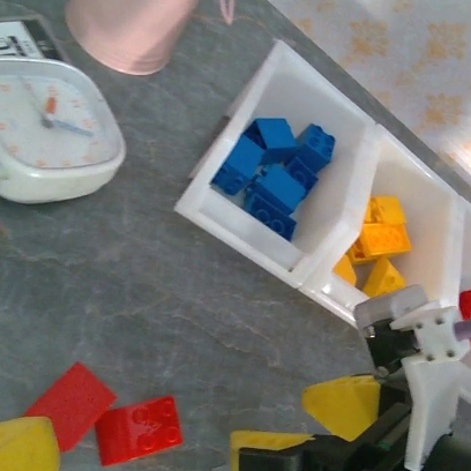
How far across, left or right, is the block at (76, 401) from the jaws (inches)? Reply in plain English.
4 inches to the left to line up with the block at (76, 401).

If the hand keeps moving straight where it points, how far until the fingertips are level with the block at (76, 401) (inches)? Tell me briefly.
That'd be 5 inches.

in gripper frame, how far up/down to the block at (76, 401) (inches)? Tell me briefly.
You'd move 4 inches down.

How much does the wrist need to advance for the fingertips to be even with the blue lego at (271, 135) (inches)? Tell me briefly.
Around 14 inches forward.

